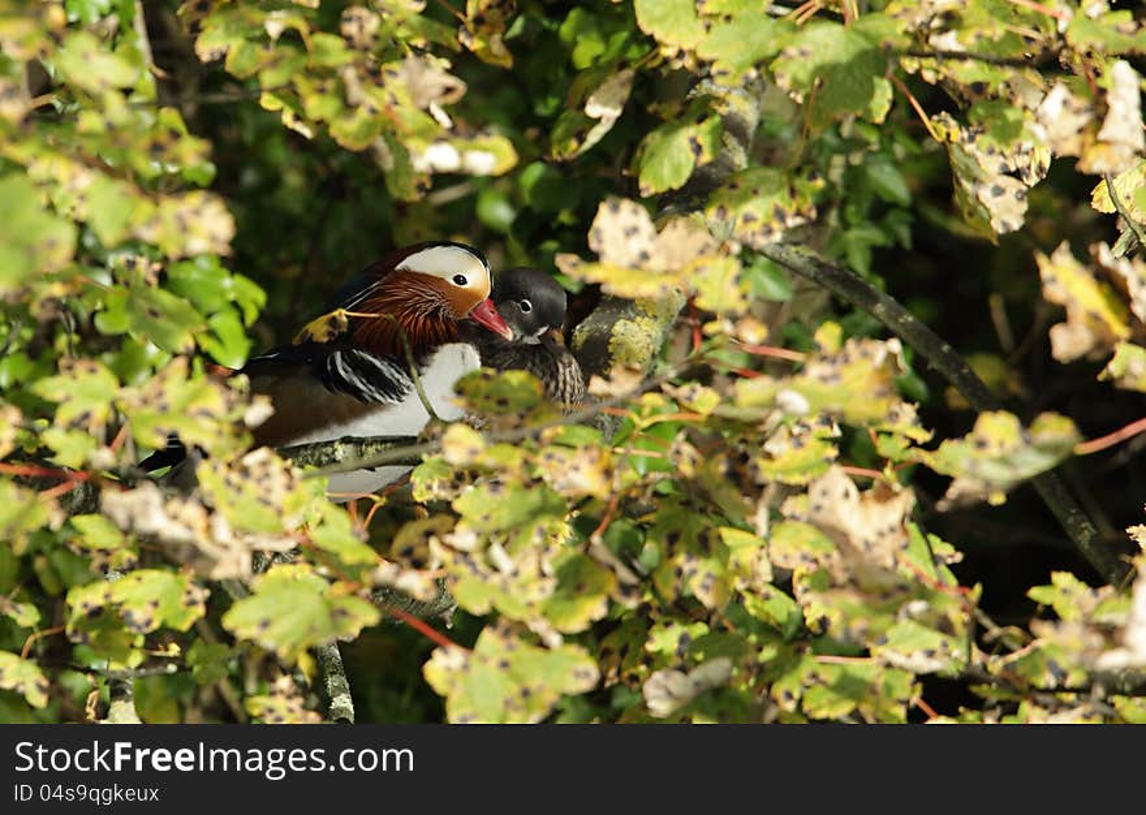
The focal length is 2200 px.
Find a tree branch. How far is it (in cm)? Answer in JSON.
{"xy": [957, 379], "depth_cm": 212.3}
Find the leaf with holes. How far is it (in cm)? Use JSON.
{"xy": [507, 678], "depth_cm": 149.1}
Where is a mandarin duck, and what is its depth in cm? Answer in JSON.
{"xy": [379, 356], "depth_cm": 211.5}
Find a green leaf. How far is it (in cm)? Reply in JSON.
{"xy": [297, 612], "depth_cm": 150.1}
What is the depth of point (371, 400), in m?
2.089
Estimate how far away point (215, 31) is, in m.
1.728
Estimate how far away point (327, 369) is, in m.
2.108
